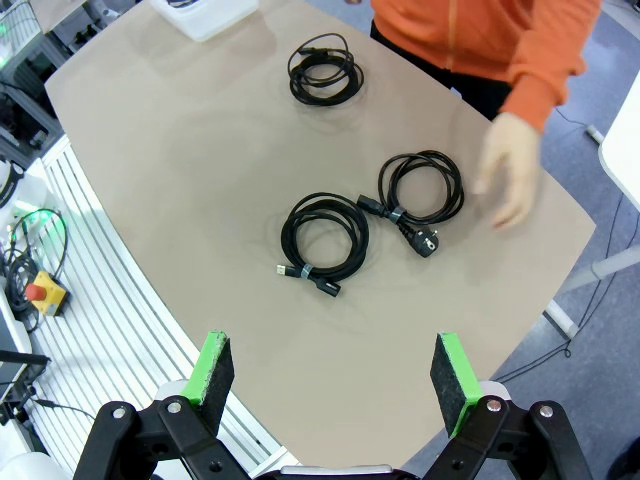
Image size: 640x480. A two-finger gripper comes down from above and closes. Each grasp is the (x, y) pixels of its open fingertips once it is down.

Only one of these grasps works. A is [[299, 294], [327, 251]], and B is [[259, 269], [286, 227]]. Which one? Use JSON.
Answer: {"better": "A", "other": "finger_hits_object"}

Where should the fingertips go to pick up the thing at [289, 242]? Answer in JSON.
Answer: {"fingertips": [[341, 249], [371, 262]]}

